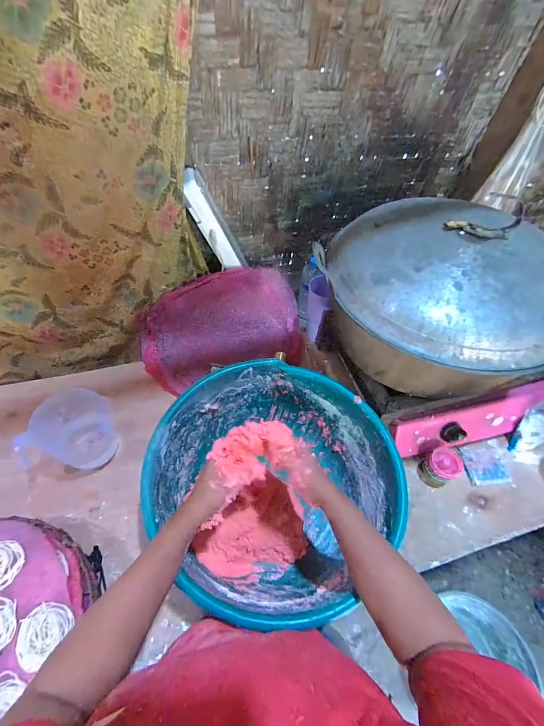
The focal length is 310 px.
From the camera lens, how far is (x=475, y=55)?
731 mm

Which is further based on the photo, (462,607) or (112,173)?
(462,607)

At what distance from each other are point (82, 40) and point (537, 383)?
103.7 centimetres

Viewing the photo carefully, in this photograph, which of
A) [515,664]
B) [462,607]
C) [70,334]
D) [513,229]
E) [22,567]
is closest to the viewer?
[22,567]

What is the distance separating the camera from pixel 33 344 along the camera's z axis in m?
0.791

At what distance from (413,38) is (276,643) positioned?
3.386 ft

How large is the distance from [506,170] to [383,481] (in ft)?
2.751

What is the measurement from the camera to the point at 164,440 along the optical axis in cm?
55.3

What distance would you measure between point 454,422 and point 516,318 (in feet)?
0.974

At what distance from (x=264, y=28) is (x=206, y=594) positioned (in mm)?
927

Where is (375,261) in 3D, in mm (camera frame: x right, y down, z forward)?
(177, -172, 554)

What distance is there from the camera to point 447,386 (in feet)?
1.974

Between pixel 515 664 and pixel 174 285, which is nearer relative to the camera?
pixel 174 285

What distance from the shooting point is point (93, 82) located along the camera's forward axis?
0.487m

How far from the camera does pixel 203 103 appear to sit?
643 millimetres

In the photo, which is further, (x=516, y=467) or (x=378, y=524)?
(x=516, y=467)

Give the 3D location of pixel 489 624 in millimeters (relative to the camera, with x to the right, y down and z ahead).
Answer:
(848, 1025, 1186)

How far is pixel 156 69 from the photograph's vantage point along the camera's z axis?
526 millimetres

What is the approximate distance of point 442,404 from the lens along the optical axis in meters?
0.645

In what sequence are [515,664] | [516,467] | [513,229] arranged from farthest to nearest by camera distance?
[515,664] → [516,467] → [513,229]

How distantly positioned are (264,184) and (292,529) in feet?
2.605

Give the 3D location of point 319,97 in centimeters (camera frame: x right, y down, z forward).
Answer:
(9.7, -55.2, 69.1)

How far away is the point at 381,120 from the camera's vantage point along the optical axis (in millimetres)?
770
